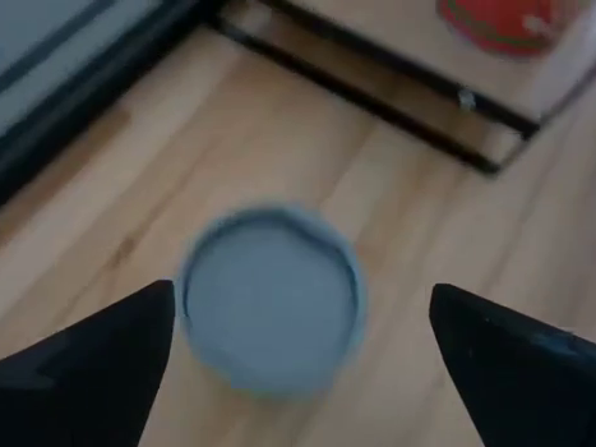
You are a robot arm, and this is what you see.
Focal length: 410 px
Do you know how wide the blue-grey-topped can near <269, 287> is (m)?
Edge to edge, the blue-grey-topped can near <269, 287> spans 0.062 m.
How far apart are the blue-grey-topped can near <269, 287> and the light wooden board near <225, 136> in real space, point to point (m)?
The blue-grey-topped can near <269, 287> and the light wooden board near <225, 136> are 0.118 m apart.
